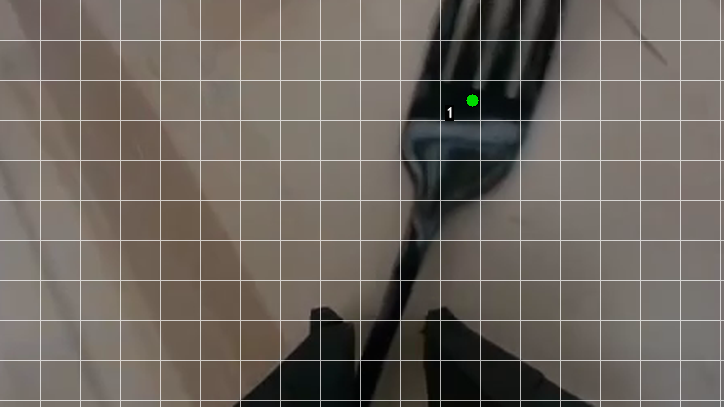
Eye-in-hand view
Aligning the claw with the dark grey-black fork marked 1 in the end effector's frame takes 1 centimetre to the right and 5 centimetres up.
